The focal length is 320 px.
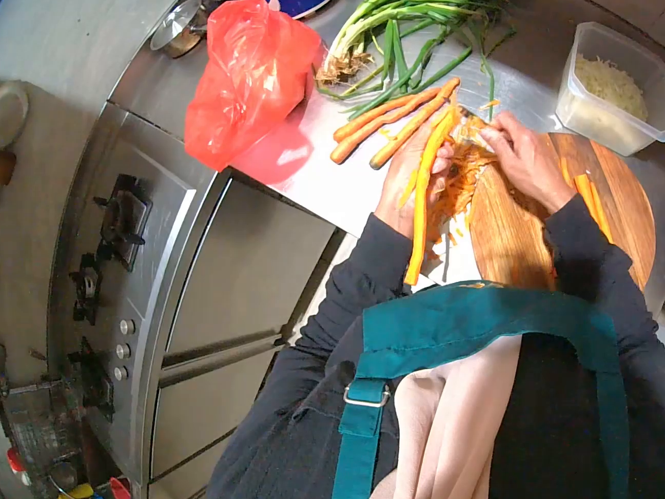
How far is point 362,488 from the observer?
14.1cm

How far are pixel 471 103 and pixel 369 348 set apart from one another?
16.95 inches

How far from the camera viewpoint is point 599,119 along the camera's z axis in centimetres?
31.4

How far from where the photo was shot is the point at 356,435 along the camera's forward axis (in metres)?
0.174

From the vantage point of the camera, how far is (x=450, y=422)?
0.150 meters

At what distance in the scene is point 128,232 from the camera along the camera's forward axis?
0.697m

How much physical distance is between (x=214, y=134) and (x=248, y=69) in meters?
0.134

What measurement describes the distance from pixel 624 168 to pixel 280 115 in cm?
58.2

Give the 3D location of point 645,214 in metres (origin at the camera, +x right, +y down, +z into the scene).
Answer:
(0.470, -0.068, 0.305)

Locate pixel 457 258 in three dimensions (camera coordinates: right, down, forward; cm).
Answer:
(17.8, 1.2, 42.6)

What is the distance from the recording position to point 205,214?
63.0 centimetres

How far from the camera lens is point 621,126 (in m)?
0.292

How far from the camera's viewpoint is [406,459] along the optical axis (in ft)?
0.433

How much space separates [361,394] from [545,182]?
276 millimetres

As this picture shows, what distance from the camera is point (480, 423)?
0.139 meters

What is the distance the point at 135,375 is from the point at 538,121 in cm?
102.1

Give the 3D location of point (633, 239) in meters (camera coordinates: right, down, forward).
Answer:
(0.443, -0.026, 0.314)
